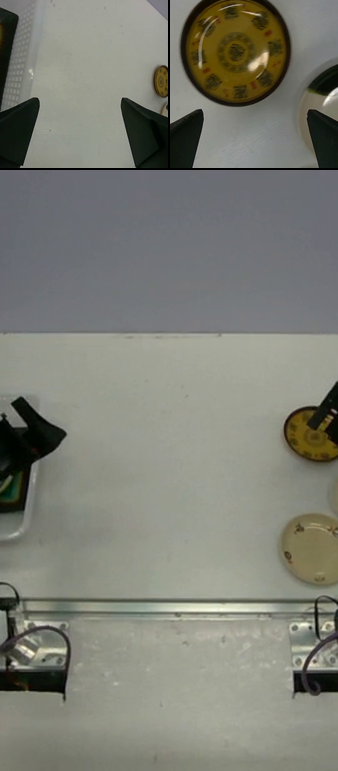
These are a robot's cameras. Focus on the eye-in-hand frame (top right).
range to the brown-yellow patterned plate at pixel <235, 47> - 9.7 inches
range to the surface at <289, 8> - 9.1 inches
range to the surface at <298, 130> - 9.8 inches
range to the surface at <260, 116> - 10.1 inches
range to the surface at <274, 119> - 9.9 inches
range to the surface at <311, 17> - 8.9 inches
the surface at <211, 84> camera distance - 10.1 inches
